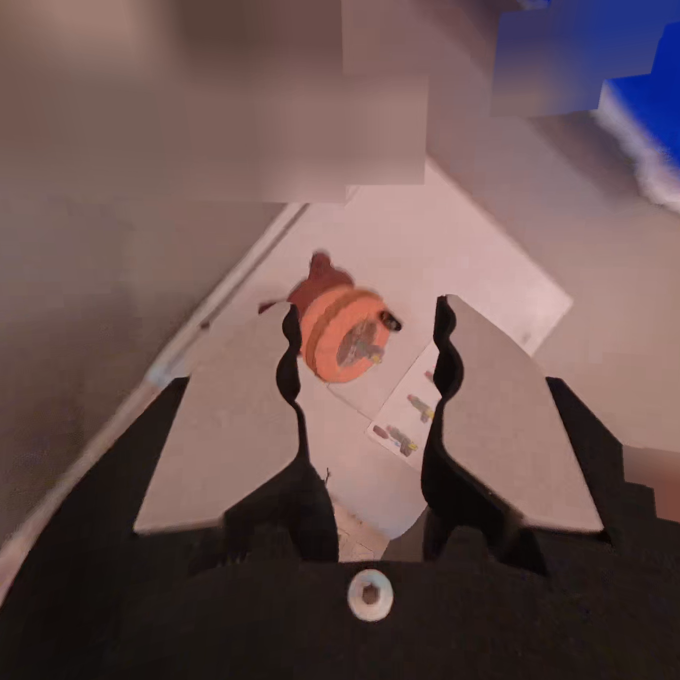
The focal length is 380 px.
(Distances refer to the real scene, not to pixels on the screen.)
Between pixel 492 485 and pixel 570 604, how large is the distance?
0.021 metres

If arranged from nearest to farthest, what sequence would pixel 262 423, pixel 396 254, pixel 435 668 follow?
pixel 435 668 → pixel 262 423 → pixel 396 254

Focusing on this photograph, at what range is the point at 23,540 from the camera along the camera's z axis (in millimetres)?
218

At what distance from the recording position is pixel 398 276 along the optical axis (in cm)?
22.4

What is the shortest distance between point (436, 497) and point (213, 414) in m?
0.049

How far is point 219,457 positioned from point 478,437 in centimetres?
5.0

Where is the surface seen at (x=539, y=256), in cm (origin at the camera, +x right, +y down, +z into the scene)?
(12.9, -5.4, 23.3)

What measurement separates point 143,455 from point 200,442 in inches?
0.40

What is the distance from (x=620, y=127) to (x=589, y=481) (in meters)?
0.268

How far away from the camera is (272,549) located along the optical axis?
0.059 m

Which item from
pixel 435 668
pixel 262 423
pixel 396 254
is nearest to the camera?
pixel 435 668

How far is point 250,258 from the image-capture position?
8.39 inches

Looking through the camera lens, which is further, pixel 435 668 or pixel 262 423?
pixel 262 423

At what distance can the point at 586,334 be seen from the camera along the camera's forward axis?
24.2 centimetres

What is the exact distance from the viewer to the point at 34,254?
0.666 ft

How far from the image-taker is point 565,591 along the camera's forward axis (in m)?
0.048

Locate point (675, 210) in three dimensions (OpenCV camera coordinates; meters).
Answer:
(0.232, -0.089, 0.240)

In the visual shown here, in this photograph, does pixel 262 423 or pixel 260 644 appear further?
pixel 262 423

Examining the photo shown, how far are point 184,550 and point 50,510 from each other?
0.211 m

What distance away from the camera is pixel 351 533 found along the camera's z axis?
237 millimetres

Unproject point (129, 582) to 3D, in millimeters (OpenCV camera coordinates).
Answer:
(-29, 34, 57)

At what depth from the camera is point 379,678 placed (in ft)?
0.141

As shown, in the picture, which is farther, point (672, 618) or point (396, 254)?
point (396, 254)
